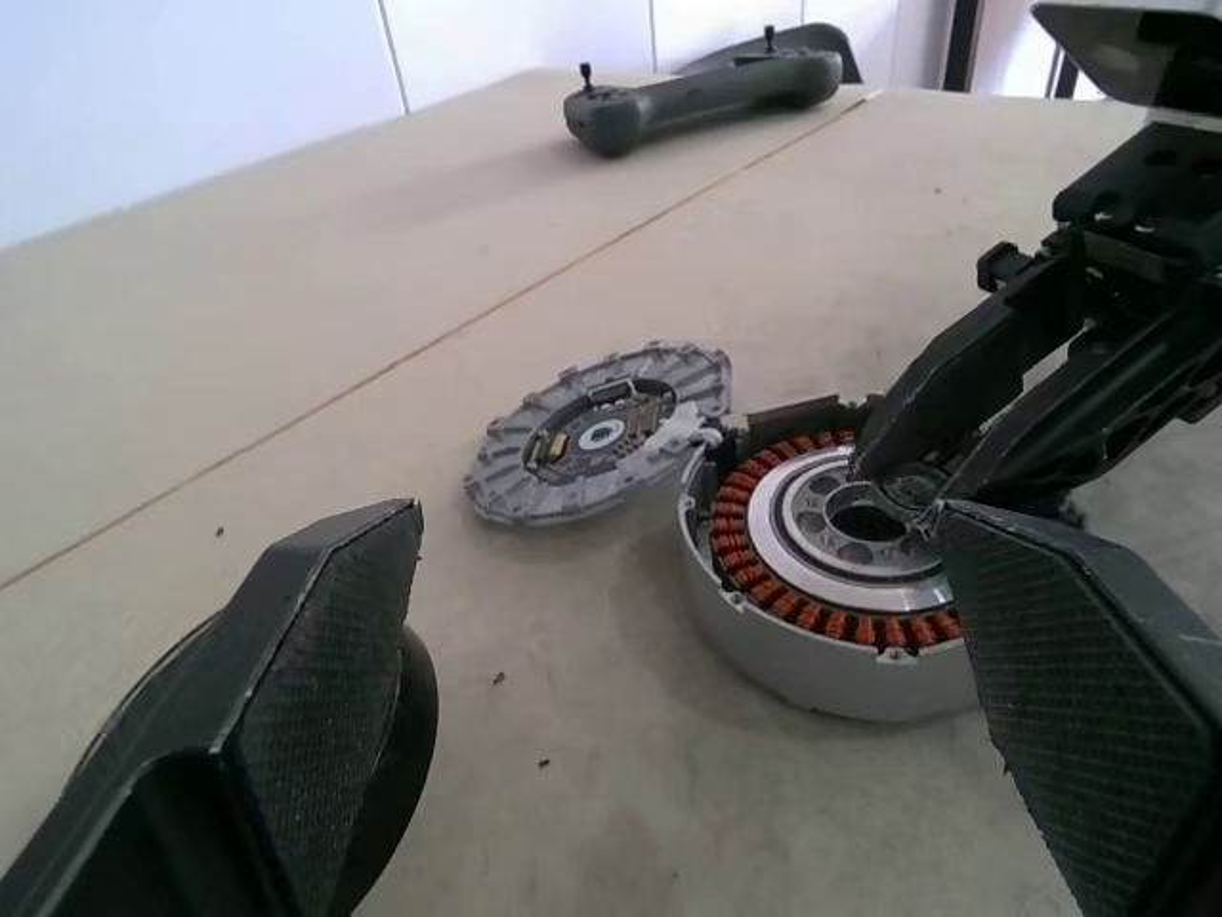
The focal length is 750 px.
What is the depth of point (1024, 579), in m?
0.081
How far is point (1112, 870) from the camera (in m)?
0.067
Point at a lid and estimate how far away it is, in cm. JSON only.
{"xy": [621, 421], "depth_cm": 23.4}
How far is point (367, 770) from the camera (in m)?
0.083
